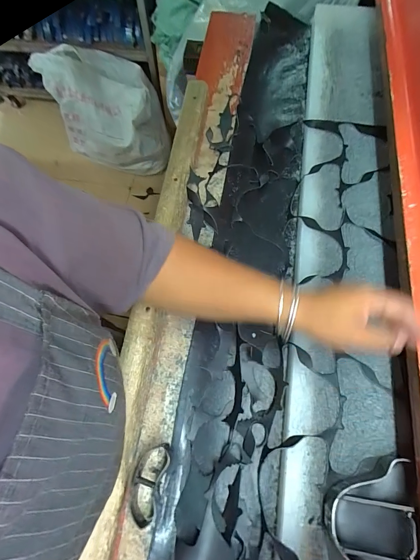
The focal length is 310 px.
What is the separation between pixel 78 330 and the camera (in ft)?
0.821

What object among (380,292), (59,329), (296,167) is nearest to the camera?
(59,329)

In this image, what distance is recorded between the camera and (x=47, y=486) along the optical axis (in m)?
0.205

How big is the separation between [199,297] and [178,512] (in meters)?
0.264

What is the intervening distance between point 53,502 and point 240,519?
0.267 metres

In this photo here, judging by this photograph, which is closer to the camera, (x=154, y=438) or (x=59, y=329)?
(x=59, y=329)

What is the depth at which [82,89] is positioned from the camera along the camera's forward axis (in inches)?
52.01

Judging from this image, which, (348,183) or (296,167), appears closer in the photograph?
(348,183)

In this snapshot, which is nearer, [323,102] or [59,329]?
[59,329]

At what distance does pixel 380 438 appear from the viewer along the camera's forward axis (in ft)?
1.281

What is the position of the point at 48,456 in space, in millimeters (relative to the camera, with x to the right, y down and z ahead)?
(-105, 115, 204)

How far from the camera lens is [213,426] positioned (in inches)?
16.60

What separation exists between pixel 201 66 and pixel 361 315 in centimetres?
96.2

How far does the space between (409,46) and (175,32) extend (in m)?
0.785

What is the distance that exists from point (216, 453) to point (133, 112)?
4.515ft

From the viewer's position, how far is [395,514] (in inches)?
13.67

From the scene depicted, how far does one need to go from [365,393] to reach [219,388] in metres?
0.192

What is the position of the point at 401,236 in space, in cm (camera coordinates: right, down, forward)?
(26.7, -6.1, 43.8)

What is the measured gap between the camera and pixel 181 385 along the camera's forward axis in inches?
17.17

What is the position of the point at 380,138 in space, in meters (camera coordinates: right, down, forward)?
(0.305, -0.253, 0.562)

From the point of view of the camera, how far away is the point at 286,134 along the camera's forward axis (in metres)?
0.595

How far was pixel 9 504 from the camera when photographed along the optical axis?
180 mm

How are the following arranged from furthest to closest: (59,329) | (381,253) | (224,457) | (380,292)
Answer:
(381,253)
(224,457)
(380,292)
(59,329)
